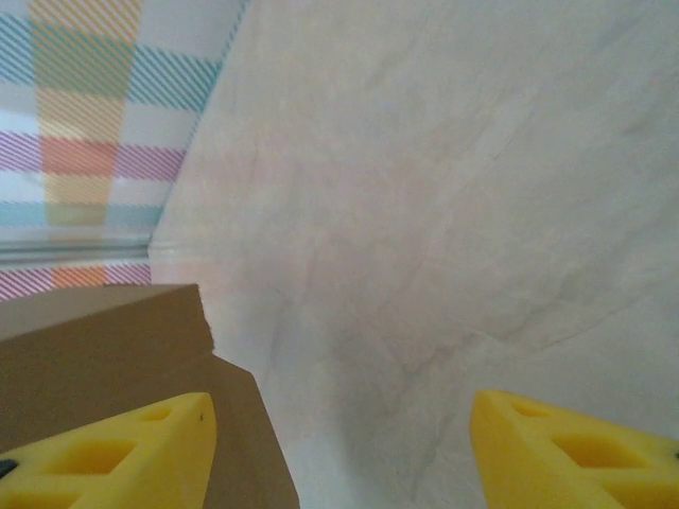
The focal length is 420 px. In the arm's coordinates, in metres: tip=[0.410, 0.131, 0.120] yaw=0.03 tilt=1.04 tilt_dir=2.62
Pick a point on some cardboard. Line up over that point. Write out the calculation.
Cardboard: at (90, 354)
Spot straight below the gripper: (575, 350)
Offset right in the picture ≈ -0.121 m
Offset up in the picture ≈ -0.003 m
Picture right, in the arm's axes = (cos(yaw), sin(yaw)) = (cos(0.03), sin(0.03)) = (1.000, 0.030)
Picture up, in the arm's axes = (-sin(yaw), cos(yaw)) = (-0.030, 1.000)
Move = offset right · picture right + offset up · picture up = -0.121 · (1.000, 0.030) + (-0.003) · (-0.030, 1.000) = (-0.121, -0.007) m
Target = tip + move = (0.410, 0.131) + (-0.121, -0.007) = (0.289, 0.124) m
Distance to move = √((-0.121)² + (-0.007)²) = 0.121 m
Lined up to begin with (within 0.02 m)? 0.121 ≥ 0.02, so no
